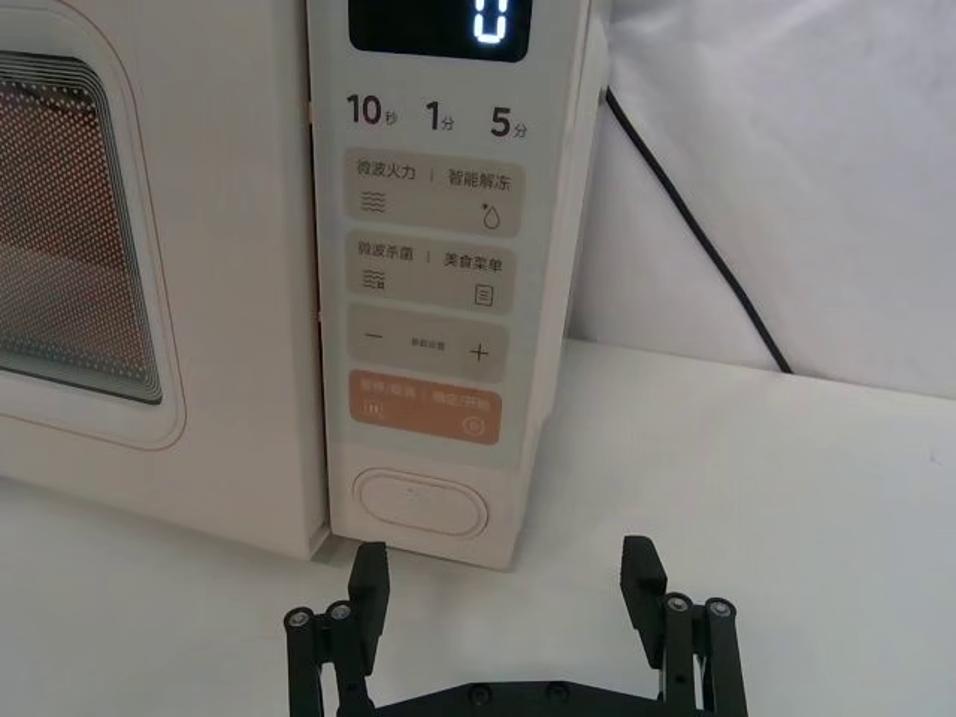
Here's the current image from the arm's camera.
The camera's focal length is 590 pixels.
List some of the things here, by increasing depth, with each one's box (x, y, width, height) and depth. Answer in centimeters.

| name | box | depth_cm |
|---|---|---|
| white microwave oven | [0, 0, 608, 568] | 20.5 |
| black power cord | [606, 88, 187, 285] | 42.5 |

